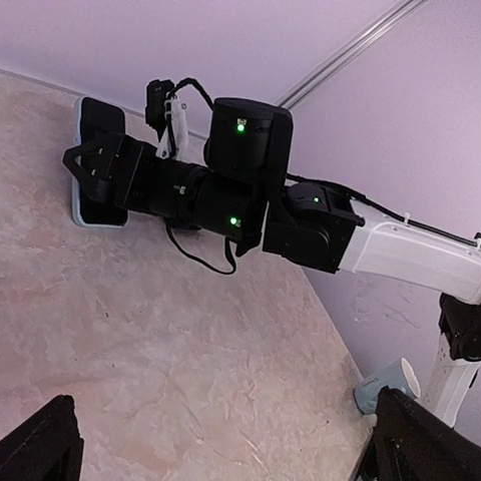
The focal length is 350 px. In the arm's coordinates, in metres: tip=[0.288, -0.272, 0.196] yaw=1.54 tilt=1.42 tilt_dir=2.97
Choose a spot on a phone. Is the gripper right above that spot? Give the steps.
Phone: at (97, 117)
Spot straight below the gripper: (29, 476)
Error right in the image ≈ -0.088 m (measured parallel to the ground, though from here the point appears right of the landing spot)
Error up in the image ≈ 0.337 m
Image right, in the arm's axes = (cos(yaw), sin(yaw)) = (cos(1.54), sin(1.54)) = (0.031, 1.000)
Image up, in the arm's axes = (-sin(yaw), cos(yaw)) = (-1.000, 0.031)
Move = error right · image right + error up · image up = -0.088 · (0.031, 1.000) + 0.337 · (-1.000, 0.031) = (-0.340, -0.078) m
New position = tip + move = (0.288, -0.272) + (-0.340, -0.078) = (-0.052, -0.350) m
Length of the move = √((-0.340)² + (-0.078)²) = 0.349 m
Lined up (within 0.02 m)? 0.349 ≥ 0.02, so no
